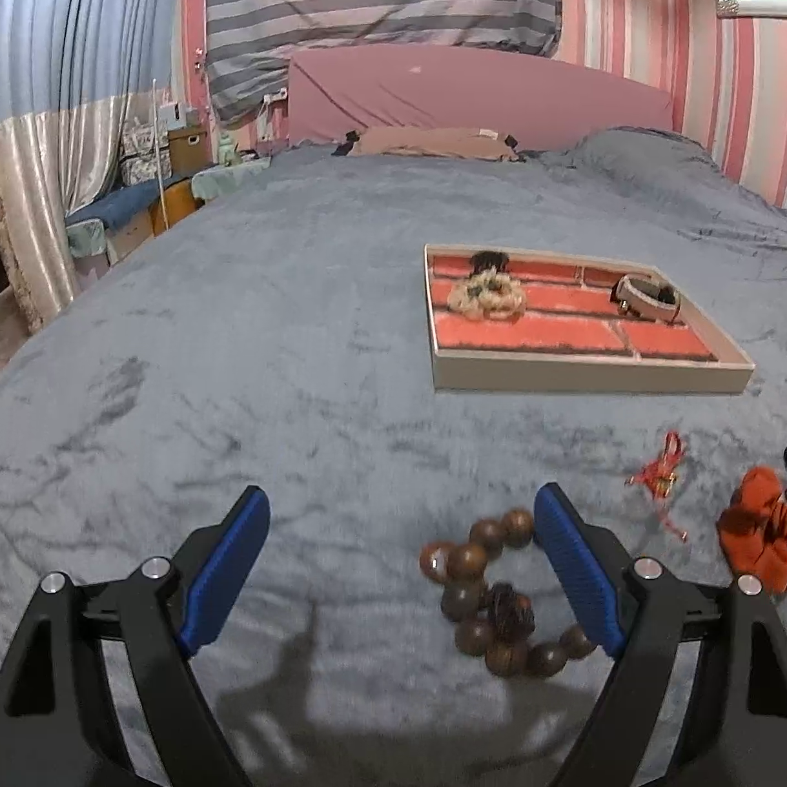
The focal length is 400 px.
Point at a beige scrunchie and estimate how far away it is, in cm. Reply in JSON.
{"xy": [489, 293], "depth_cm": 38.1}
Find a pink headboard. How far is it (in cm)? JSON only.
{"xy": [540, 101], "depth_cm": 147.0}
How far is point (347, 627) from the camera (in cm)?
16.4
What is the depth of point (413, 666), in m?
0.149
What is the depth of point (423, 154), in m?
1.397
